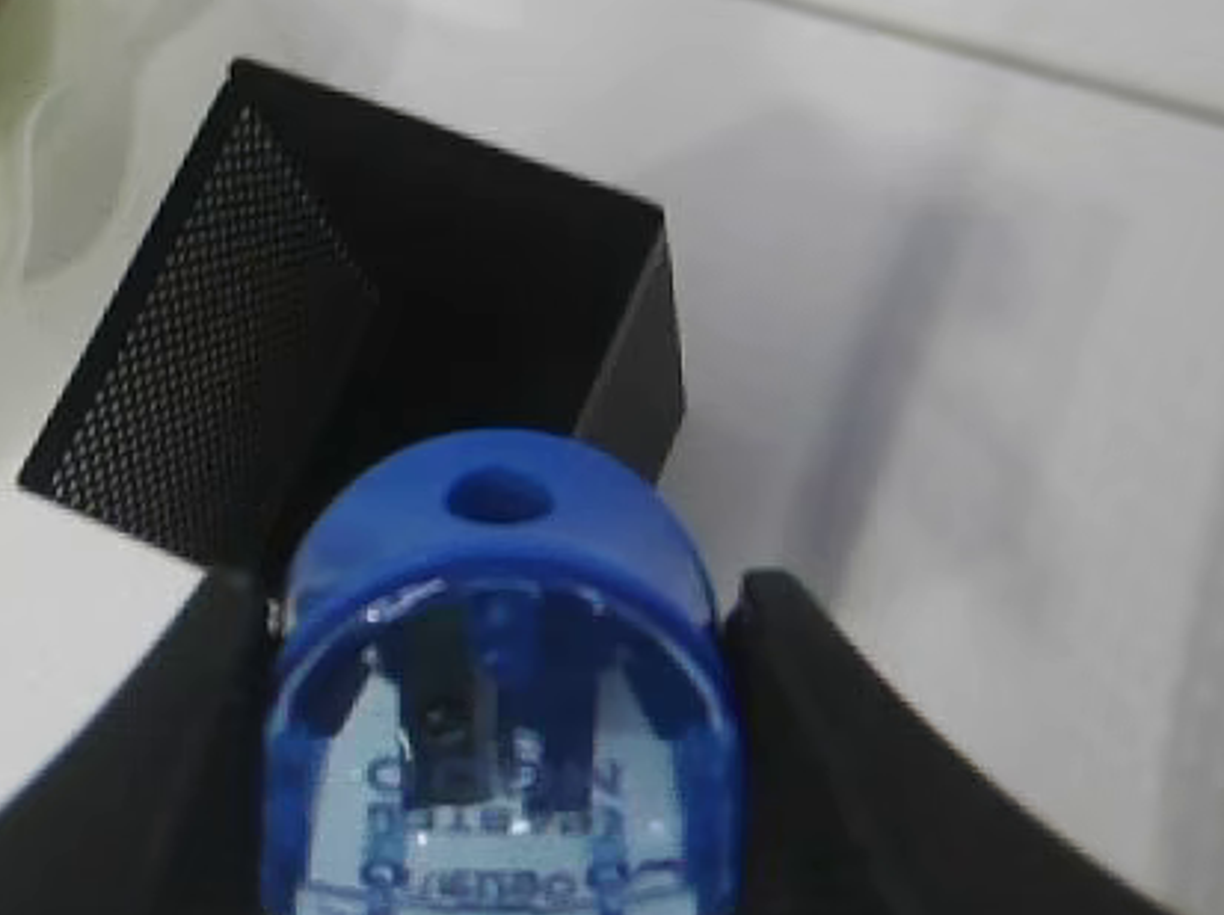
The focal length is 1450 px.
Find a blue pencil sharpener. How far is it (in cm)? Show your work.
Position in the image: (499, 709)
Opposite edges: (274, 697), (730, 697)
Size in pixels = 730 − 274 = 456 px
Real size ≈ 3.1 cm
Distance from the camera = focal length × real size / size in pixels = 1450 × 3.1 / 456 = 9.9 cm
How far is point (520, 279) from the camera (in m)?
0.25
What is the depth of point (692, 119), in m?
0.33
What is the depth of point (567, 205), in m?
0.21
